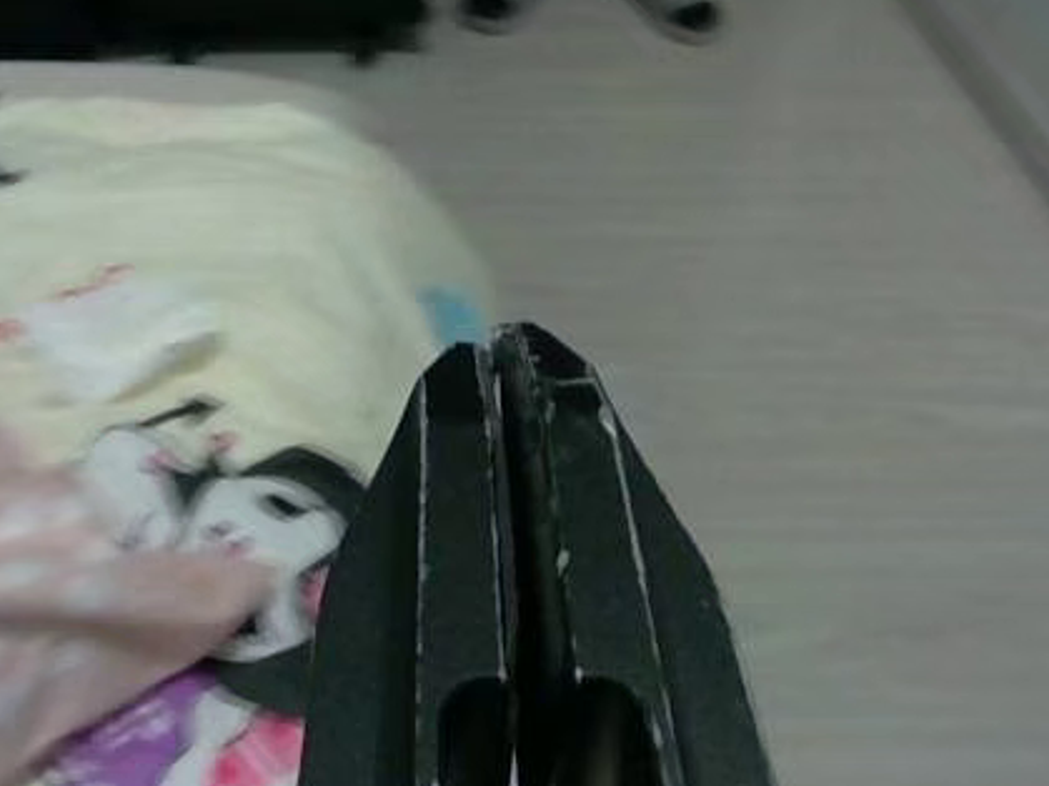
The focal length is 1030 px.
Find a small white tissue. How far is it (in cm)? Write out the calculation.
Location: (106, 339)
Edge pixels: (43, 361), (214, 304)
Size in the image = √((214 − 43)² + (361 − 304)²) = 180 px
Actual size ≈ 9.3 cm
Depth = focal length × actual size ÷ size in the image = 1030 × 9.3 ÷ 180 = 53.2 cm
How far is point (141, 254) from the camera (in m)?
0.60
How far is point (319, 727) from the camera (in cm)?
6.9
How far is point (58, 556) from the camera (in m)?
0.36
